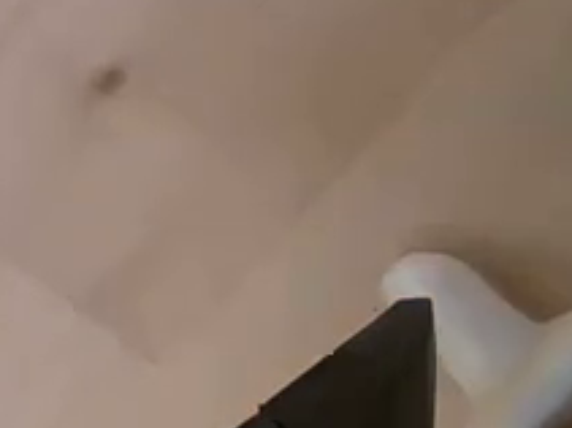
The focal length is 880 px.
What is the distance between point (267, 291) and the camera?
0.14m

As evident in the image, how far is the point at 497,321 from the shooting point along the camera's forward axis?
0.403 feet

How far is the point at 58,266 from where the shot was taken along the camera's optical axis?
14.8 centimetres

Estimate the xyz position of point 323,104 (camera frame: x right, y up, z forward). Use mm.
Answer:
(6, 16, 126)

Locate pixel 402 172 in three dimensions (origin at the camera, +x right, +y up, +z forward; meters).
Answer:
(0.017, 0.006, 0.128)

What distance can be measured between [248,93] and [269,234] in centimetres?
2.2

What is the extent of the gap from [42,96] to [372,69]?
0.05m

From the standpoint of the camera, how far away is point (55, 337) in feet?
0.51

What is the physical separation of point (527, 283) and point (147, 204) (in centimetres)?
5.9

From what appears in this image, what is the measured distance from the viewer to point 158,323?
0.487 feet

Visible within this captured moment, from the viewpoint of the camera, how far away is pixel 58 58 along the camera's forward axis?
13.2 centimetres

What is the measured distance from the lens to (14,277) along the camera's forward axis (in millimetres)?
150

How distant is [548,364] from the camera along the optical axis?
0.377 feet

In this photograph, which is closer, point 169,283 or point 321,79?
point 321,79

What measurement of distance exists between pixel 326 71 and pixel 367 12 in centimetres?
1.0

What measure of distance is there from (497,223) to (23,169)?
71 millimetres

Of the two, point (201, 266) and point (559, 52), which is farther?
point (201, 266)

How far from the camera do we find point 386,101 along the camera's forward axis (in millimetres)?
123

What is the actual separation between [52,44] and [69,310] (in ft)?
0.14

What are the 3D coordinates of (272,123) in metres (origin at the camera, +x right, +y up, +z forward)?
(-0.001, 0.013, 0.129)

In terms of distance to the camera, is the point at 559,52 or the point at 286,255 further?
the point at 286,255
